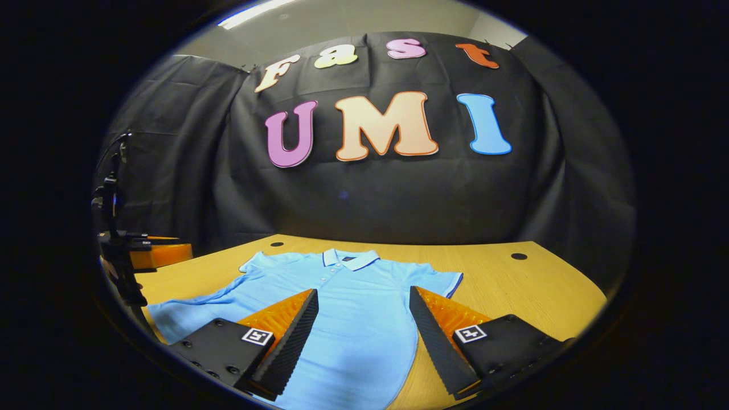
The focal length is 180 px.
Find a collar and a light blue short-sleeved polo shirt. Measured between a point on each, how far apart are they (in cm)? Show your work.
Collar: pixel (332, 255), depth: about 52.5 cm
Light blue short-sleeved polo shirt: pixel (365, 345), depth: about 18.8 cm
Difference across the image: about 11.5 cm
Depth difference = 52.5 - 18.8 = 33.7 cm
Straight-line distance = sqrt(difference across the image^2 + depth difference^2) = sqrt(11.5^2 + 33.7^2) = 35.6 cm
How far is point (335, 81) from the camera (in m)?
0.605
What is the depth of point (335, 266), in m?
0.464
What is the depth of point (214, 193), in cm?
77.4
